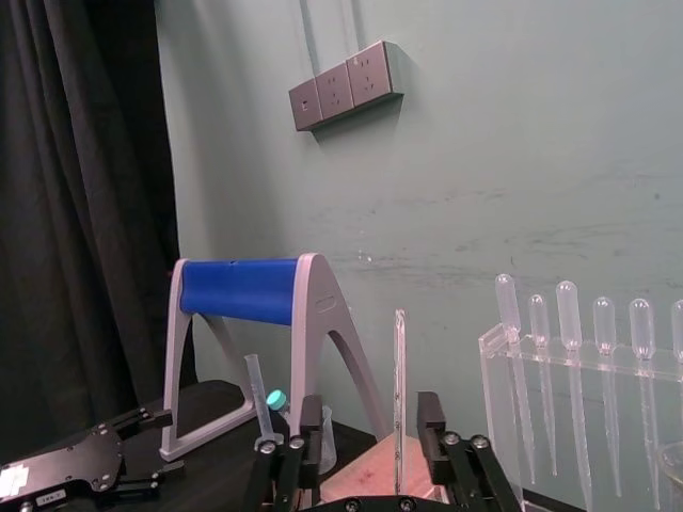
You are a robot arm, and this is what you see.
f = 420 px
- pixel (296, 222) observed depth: 1.024 m
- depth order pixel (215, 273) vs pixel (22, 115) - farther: Pixel (22, 115)
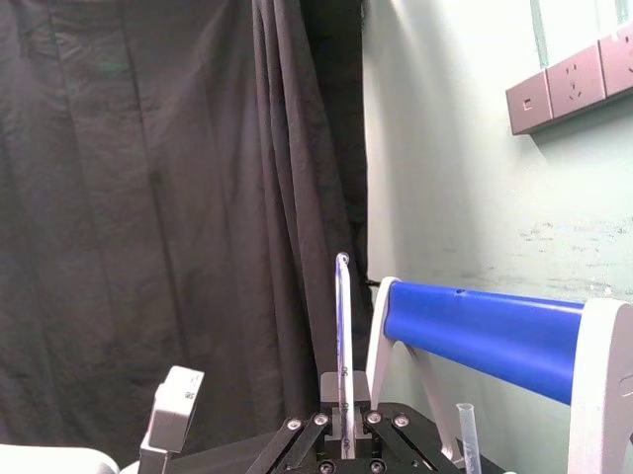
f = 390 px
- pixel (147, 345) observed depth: 1.110 m
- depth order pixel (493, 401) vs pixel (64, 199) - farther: Pixel (64, 199)
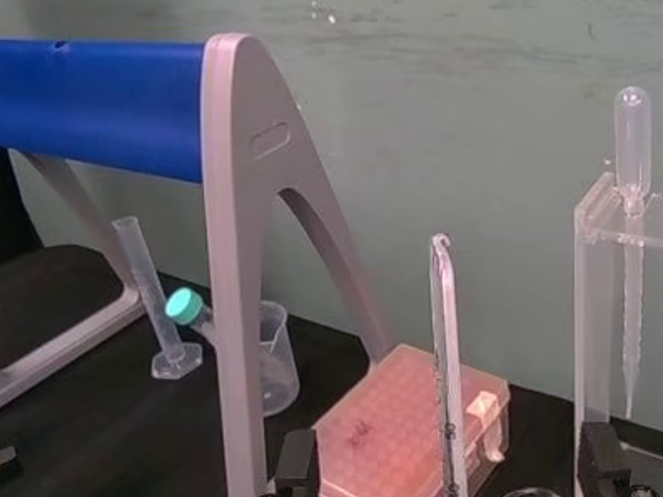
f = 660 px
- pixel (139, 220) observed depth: 1.242 m
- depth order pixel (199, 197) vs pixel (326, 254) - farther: Pixel (199, 197)
